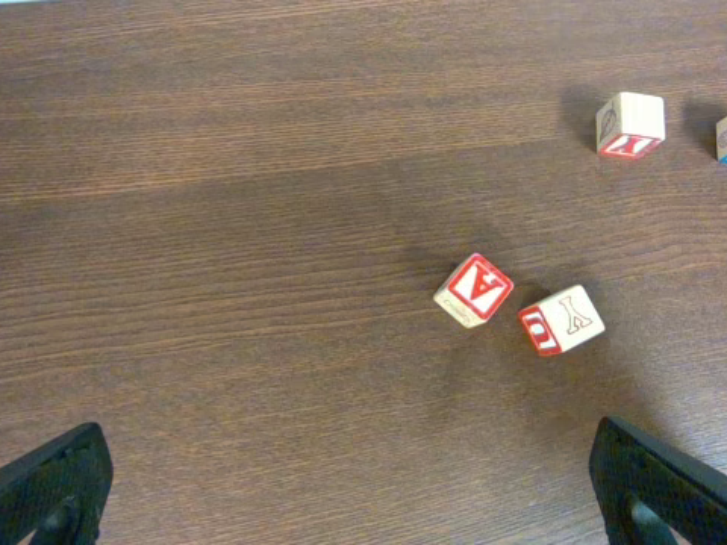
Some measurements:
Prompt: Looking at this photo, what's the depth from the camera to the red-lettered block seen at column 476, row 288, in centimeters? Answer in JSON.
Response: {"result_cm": 28.2}

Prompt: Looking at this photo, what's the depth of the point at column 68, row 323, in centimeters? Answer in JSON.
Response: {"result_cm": 28.2}

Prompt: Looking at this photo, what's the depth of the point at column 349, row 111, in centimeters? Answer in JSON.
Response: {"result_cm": 33.5}

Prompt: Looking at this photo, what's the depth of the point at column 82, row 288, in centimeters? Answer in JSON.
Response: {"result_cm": 28.8}

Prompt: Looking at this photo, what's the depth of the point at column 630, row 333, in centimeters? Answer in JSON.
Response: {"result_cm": 31.9}

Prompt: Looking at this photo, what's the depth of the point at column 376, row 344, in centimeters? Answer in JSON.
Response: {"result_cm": 29.9}

